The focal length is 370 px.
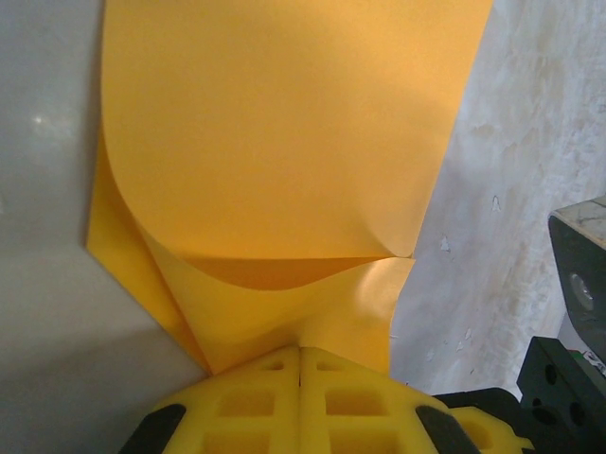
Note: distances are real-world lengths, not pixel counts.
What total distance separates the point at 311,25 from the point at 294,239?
43 millimetres

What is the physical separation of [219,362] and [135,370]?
0.055ft

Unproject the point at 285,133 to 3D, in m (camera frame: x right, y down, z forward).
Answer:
(-0.002, -0.019, 0.074)

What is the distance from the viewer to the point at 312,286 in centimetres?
8.7

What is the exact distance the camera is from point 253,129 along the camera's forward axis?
68 mm

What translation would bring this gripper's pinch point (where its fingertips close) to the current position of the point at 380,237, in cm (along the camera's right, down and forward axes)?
(2.4, -3.2, 1.5)

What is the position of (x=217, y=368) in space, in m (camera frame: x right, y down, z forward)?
(-0.016, 0.028, 0.076)

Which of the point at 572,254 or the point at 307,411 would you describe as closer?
the point at 307,411

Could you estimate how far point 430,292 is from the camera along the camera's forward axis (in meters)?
0.148

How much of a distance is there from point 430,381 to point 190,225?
157 mm

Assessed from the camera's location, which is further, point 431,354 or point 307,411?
point 431,354

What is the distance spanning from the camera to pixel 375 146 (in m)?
0.096

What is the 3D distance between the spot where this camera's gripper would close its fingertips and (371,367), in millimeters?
39

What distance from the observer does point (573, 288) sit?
0.326 feet

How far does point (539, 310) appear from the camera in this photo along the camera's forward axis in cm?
34.9

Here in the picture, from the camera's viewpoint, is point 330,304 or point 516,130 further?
point 516,130

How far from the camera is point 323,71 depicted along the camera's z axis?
0.252 feet

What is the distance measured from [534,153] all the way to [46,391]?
235mm

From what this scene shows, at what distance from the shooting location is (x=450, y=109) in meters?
0.120

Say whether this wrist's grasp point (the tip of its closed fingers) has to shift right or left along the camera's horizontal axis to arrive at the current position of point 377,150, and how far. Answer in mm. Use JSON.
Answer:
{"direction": "right", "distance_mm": 20}

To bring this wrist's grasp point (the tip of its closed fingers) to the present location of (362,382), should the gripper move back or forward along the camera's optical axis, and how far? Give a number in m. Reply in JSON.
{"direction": "back", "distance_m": 0.021}

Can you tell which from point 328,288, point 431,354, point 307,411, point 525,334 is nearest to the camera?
point 307,411

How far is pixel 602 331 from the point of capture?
0.304 ft

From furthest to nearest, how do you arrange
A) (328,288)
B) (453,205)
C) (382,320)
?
(453,205) > (382,320) > (328,288)

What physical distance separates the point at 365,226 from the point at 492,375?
0.789 feet

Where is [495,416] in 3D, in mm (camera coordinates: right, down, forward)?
(60, 56, 110)
